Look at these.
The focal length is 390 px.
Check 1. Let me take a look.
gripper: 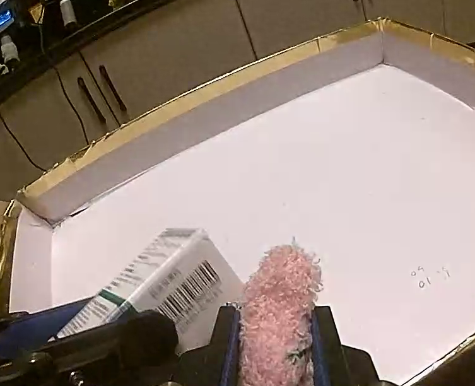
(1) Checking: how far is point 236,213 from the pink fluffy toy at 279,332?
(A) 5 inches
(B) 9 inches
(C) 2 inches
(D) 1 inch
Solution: A
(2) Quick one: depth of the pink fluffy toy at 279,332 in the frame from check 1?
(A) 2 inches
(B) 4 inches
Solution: B
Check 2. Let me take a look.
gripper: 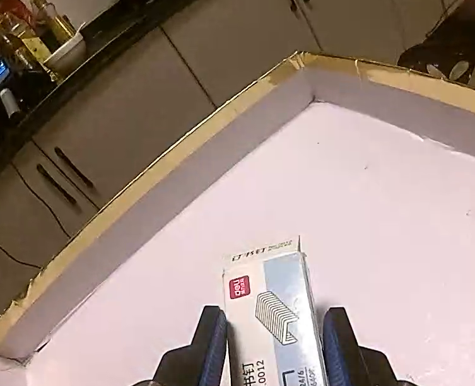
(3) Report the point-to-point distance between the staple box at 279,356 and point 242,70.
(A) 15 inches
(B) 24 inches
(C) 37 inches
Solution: C
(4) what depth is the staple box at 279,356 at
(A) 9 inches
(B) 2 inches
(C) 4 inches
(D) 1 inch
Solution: C
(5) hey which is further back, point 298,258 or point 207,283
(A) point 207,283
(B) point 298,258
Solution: A
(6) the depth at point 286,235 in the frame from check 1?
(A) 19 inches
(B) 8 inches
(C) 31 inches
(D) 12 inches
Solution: B
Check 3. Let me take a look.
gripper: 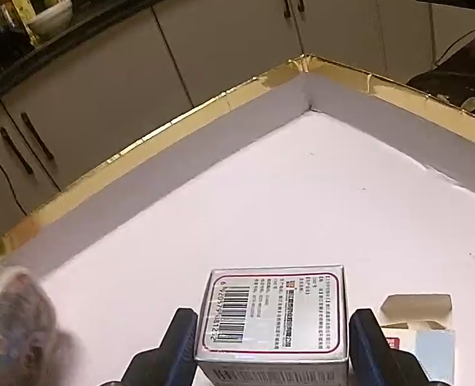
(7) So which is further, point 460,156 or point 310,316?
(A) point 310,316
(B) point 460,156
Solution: B
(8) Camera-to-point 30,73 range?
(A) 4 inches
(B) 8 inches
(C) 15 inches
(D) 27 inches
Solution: D
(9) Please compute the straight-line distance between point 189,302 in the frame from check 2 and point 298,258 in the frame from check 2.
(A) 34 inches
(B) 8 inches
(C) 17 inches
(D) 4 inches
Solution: D
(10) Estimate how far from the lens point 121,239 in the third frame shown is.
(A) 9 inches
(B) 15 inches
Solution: A
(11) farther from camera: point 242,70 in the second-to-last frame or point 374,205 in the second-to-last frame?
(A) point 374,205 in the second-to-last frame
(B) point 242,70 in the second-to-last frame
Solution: B
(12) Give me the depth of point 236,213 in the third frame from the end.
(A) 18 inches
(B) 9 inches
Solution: B
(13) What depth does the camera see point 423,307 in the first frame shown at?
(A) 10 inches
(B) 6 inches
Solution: B
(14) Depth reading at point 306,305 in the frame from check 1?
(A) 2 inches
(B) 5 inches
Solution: B
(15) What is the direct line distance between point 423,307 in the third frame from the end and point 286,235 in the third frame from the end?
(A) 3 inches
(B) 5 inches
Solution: A
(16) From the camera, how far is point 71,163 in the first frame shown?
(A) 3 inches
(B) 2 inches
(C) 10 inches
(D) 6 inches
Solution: C
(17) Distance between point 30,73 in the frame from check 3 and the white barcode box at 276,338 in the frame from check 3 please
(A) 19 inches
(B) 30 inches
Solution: B
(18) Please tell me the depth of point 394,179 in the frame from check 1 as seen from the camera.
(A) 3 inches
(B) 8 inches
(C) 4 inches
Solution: B
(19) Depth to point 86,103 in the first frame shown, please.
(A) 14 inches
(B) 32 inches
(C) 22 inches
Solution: B
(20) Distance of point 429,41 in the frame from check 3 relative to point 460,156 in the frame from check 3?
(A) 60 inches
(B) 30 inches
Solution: A
